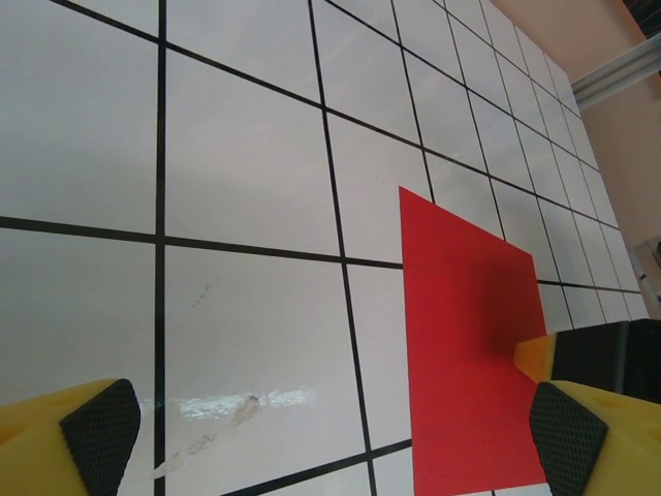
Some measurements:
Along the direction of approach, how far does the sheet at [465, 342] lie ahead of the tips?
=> Roughly 15.3 centimetres ahead of the tips.
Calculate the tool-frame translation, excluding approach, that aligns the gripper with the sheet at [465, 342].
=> It's 9.1 centimetres right and 10.8 centimetres down.
